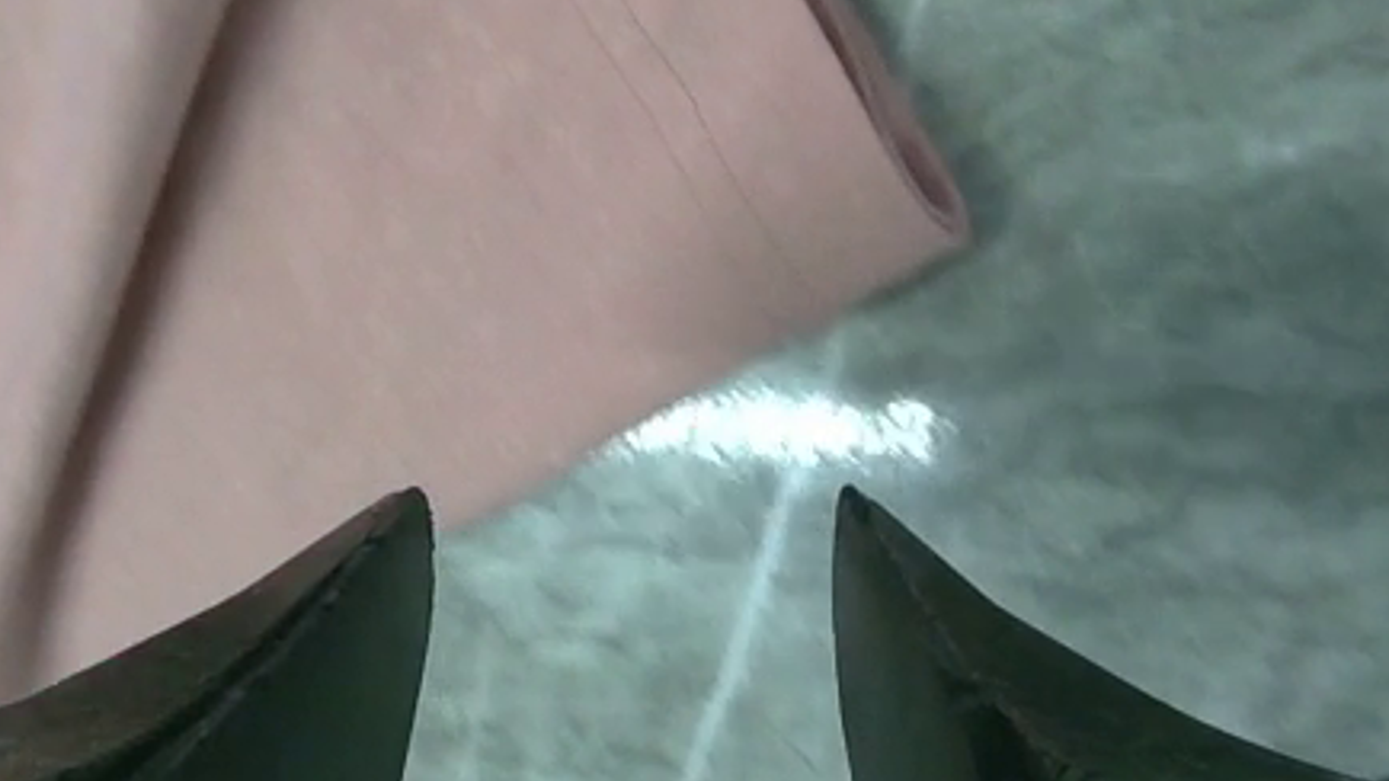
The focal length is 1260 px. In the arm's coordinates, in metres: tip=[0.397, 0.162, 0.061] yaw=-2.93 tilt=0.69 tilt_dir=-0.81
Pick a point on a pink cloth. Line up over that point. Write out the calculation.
Pink cloth: at (257, 72)
Going straight down, the gripper lands at: (766, 407)
Error right in the picture ≈ -0.087 m
Error up in the picture ≈ 0.048 m
Picture right, in the arm's axes = (cos(yaw), sin(yaw)) = (cos(-2.93), sin(-2.93)) = (-0.978, -0.210)
Picture up, in the arm's axes = (-sin(yaw), cos(yaw)) = (0.210, -0.978)
Move = error right · picture right + error up · picture up = -0.087 · (-0.978, -0.210) + 0.048 · (0.210, -0.978) = (0.095, -0.029) m
Target = tip + move = (0.397, 0.162) + (0.095, -0.029) = (0.492, 0.133) m
Distance to move = √(0.095² + (-0.029)²) = 0.099 m
Lined up already (within 0.02 m)? 0.099 ≥ 0.02, so no
